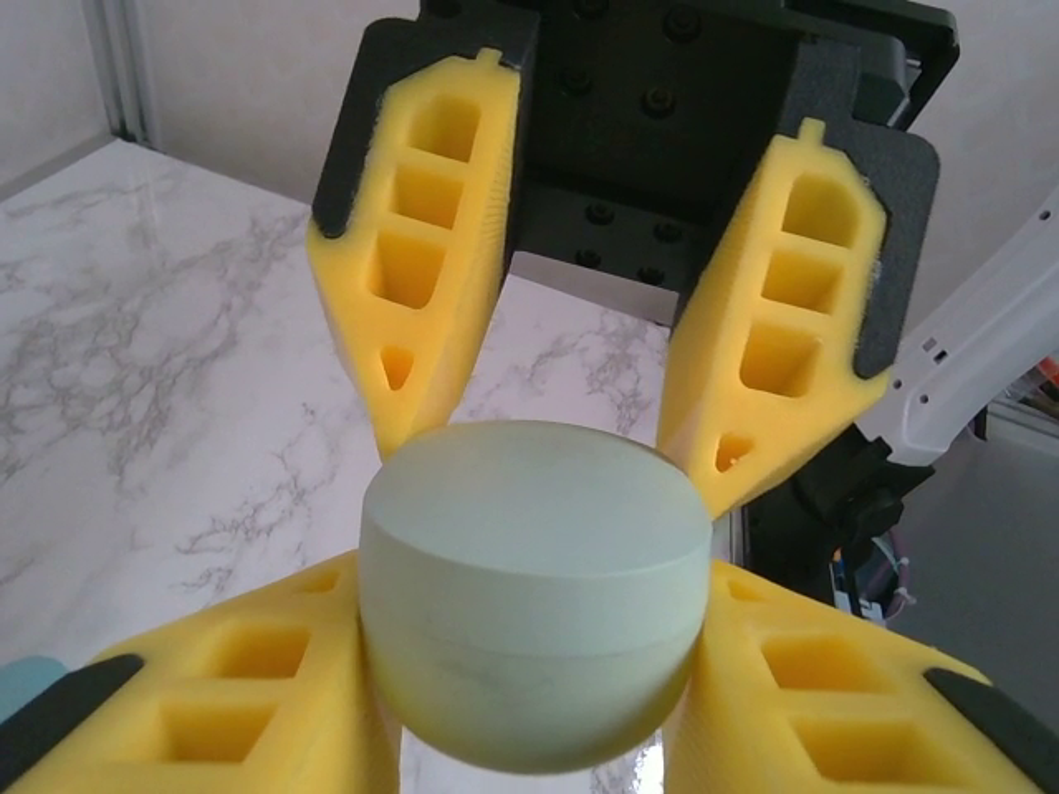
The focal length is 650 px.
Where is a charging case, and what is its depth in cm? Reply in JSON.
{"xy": [530, 662], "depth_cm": 5.8}
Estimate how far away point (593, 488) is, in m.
0.071
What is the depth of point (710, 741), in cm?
6.1
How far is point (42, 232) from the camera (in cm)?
56.7
